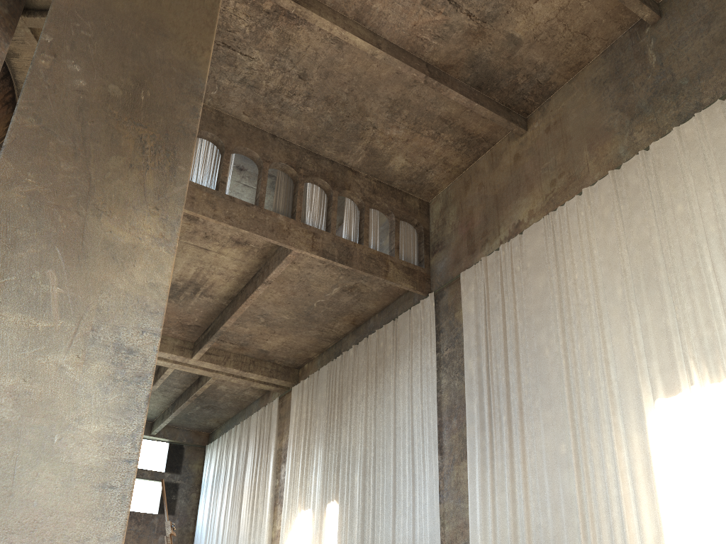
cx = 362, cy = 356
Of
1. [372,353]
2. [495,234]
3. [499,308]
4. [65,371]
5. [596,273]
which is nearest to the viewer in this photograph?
[65,371]

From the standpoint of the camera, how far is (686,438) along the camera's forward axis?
8414 mm

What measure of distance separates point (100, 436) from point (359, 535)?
12071 mm

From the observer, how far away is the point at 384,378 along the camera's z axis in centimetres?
1569

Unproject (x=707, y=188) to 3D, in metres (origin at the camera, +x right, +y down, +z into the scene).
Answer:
(5.01, -2.45, 9.05)

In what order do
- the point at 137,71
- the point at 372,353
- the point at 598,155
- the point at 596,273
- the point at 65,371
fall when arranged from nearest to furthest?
the point at 65,371 → the point at 137,71 → the point at 596,273 → the point at 598,155 → the point at 372,353

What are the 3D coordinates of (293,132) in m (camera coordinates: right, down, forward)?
(-1.58, -5.05, 14.07)

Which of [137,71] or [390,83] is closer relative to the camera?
[137,71]

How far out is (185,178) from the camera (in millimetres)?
4307

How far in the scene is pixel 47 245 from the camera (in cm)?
364

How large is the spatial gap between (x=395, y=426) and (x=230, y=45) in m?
8.76

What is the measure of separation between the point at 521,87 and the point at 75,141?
1093 centimetres

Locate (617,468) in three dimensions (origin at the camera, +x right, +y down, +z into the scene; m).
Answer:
(3.75, 1.66, 9.17)

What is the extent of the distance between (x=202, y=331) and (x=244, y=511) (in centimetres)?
697

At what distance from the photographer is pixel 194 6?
4888 millimetres

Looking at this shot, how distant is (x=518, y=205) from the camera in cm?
1298

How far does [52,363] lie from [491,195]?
1196cm

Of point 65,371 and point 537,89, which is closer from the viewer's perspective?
point 65,371

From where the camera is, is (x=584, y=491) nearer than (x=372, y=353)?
Yes

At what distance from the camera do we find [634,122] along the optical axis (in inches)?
425

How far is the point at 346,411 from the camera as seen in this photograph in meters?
17.0

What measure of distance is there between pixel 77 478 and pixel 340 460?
13.6m

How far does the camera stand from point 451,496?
1259 cm
